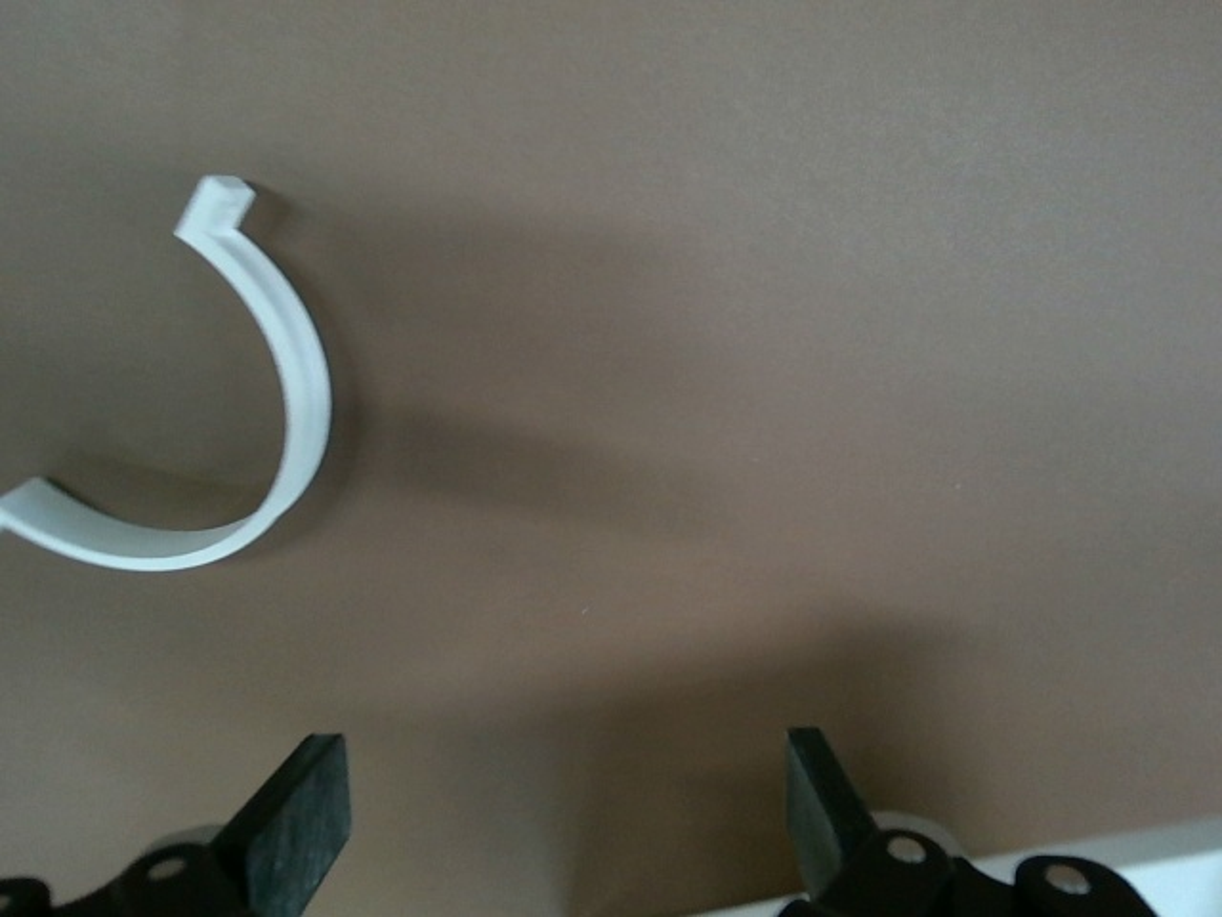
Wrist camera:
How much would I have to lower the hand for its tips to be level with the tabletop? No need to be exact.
17cm
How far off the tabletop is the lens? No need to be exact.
30cm
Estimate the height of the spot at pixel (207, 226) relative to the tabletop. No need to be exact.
2cm
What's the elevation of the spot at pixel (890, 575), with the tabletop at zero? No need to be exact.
0cm
